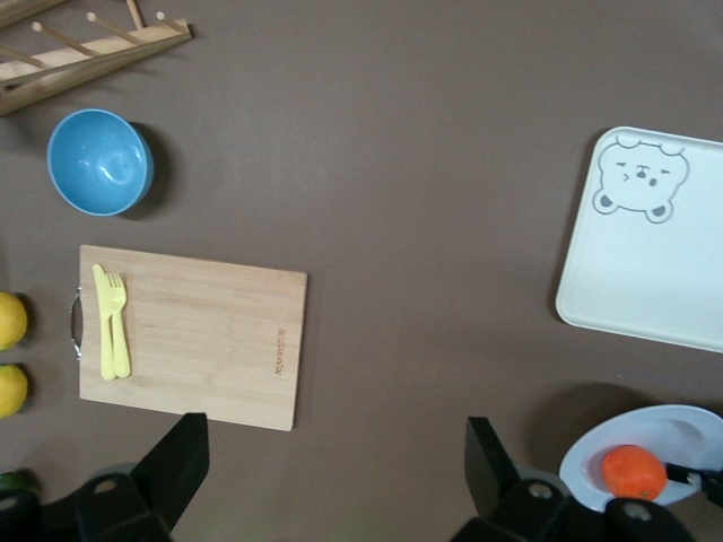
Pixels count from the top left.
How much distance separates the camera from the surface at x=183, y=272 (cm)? ~61.6 cm
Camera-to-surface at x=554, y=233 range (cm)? ~58.9 cm
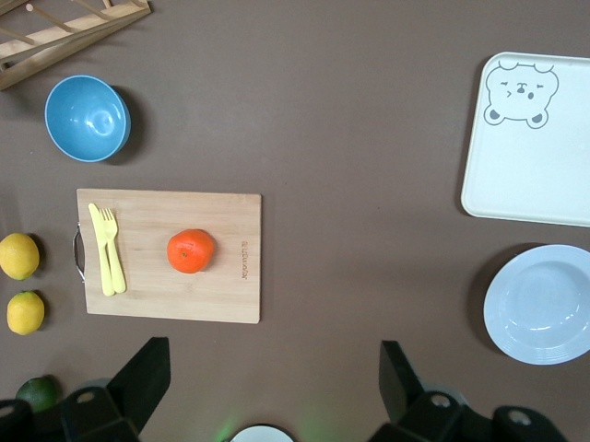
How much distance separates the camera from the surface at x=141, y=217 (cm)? ~63.3 cm
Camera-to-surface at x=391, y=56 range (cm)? ~58.0 cm
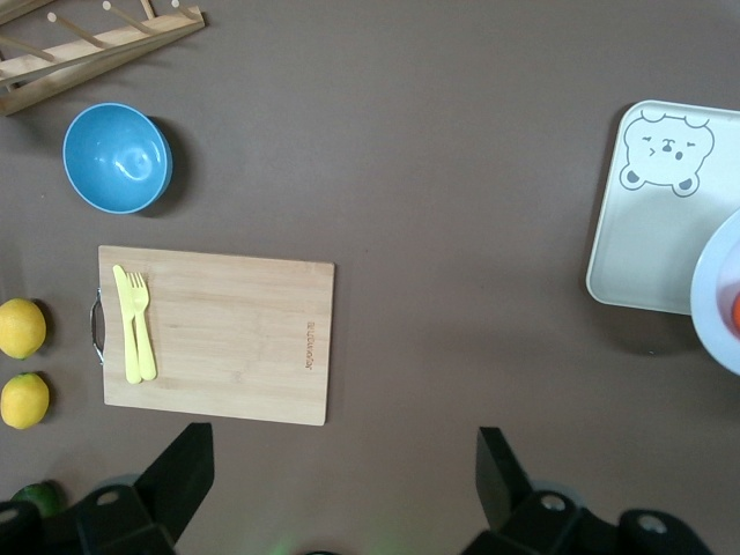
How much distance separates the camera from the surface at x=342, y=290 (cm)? ~62.8 cm
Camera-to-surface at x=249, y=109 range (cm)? ~59.0 cm
